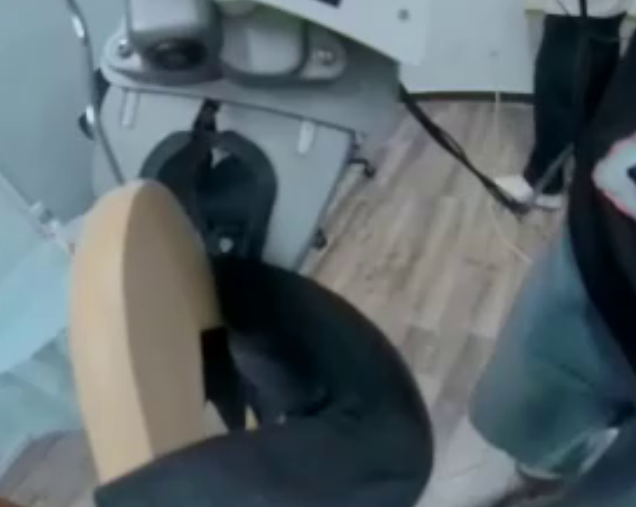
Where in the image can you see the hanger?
(141, 351)

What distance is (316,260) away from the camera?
5.840 ft

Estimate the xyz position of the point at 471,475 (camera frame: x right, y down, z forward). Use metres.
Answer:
(0.482, 0.582, 0.921)

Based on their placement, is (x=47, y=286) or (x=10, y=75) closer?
(x=47, y=286)

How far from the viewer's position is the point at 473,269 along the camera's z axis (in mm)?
1517

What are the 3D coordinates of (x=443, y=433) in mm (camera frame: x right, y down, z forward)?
(411, 510, 1031)

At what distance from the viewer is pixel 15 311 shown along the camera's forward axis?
0.808m

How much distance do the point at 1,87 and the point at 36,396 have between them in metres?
1.389

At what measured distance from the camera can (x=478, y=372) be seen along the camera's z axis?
1168mm

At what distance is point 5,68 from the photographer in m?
1.146

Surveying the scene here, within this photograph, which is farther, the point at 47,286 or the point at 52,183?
the point at 52,183

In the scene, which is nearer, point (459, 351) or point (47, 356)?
point (47, 356)

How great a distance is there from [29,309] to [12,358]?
205 millimetres

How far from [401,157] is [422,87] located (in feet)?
2.579

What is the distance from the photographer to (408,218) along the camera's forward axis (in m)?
1.858

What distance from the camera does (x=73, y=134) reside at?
144.6 cm

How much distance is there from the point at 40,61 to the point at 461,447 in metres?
2.226

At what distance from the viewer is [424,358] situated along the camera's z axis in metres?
1.247
